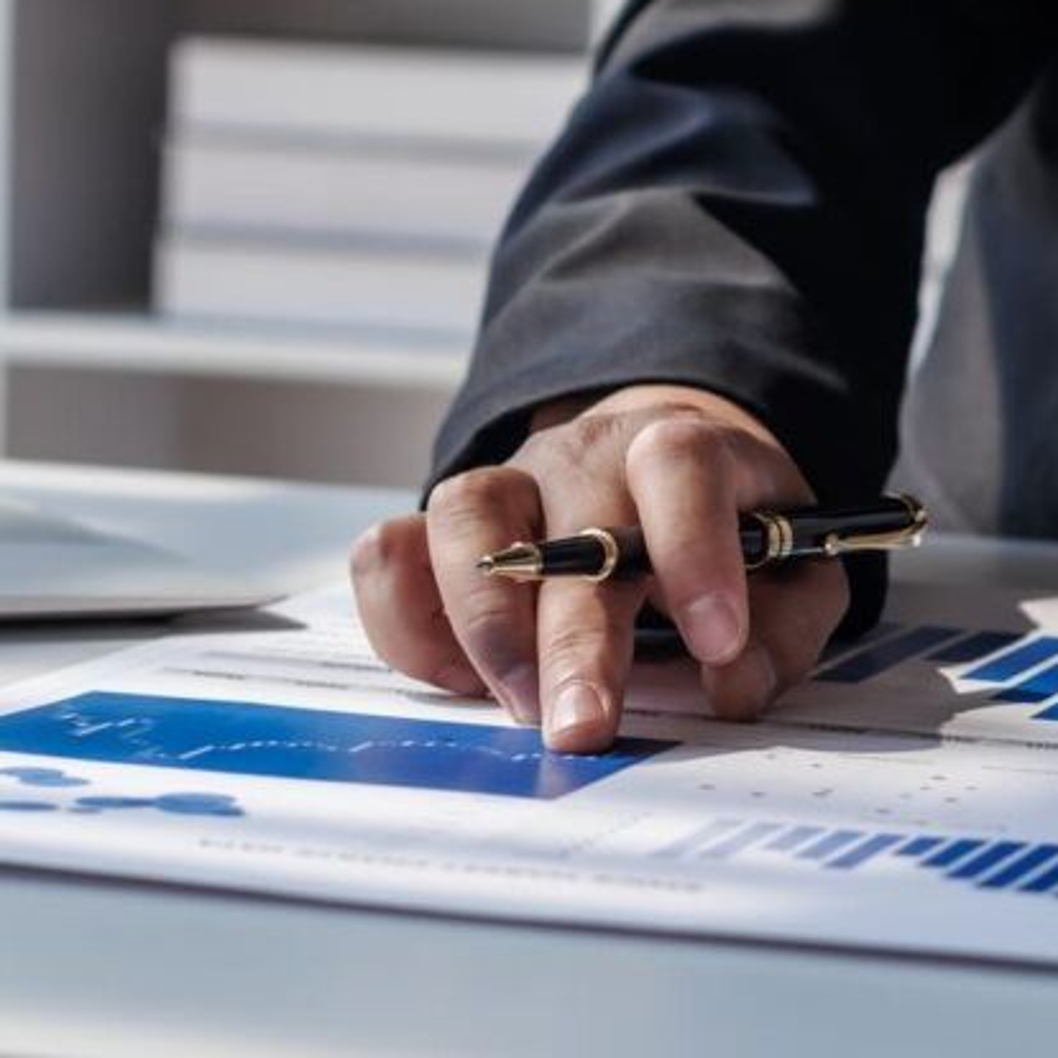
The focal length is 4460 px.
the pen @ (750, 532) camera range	99.1 centimetres
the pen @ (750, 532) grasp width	1.2 centimetres
